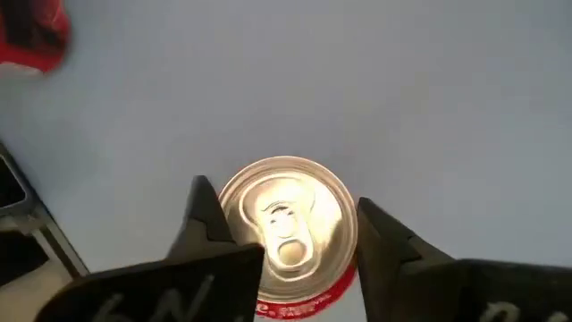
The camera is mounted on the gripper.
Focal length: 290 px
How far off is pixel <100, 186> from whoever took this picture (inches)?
8.2
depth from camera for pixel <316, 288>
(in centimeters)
9.9
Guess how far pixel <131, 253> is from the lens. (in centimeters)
21.5
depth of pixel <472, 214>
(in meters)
0.229
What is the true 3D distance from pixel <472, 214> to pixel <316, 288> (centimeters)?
18.8
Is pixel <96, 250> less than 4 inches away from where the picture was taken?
No
